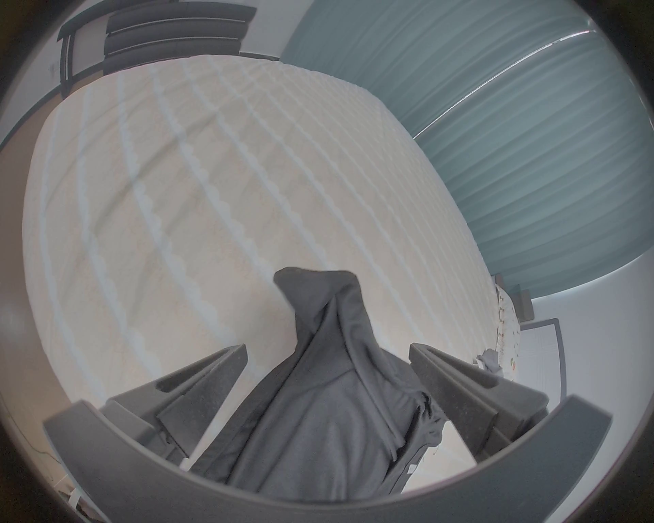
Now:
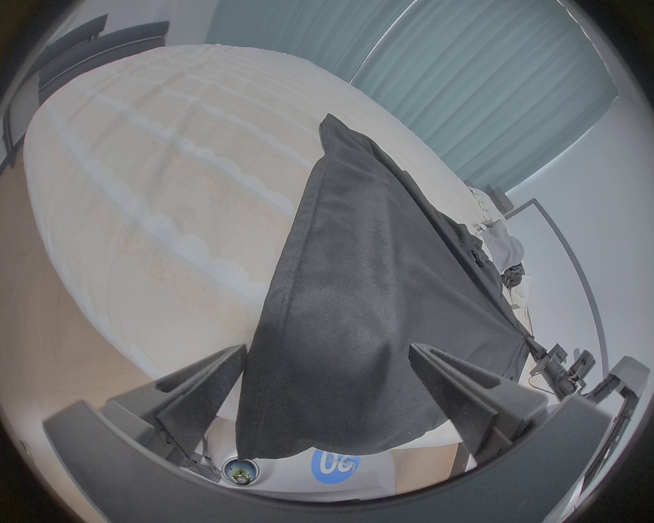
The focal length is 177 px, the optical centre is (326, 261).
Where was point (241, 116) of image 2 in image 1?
[202, 290]
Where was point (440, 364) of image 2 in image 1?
on the gripper
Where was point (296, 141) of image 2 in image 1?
[260, 340]
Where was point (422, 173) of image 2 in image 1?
[438, 313]
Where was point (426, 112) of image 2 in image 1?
[484, 193]
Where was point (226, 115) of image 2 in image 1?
[184, 287]
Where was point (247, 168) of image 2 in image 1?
hidden
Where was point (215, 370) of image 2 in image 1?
on the gripper
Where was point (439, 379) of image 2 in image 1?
on the gripper
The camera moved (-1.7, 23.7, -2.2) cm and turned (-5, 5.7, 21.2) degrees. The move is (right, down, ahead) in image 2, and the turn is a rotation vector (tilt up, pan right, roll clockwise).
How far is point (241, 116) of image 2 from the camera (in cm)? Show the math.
Same point in image 1: (202, 290)
Lens distortion: too large to triangulate
Depth ≈ 16.5 cm
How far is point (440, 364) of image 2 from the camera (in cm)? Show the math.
Same point in image 1: it moves with the camera, so can't triangulate
Depth ≈ 6.6 cm
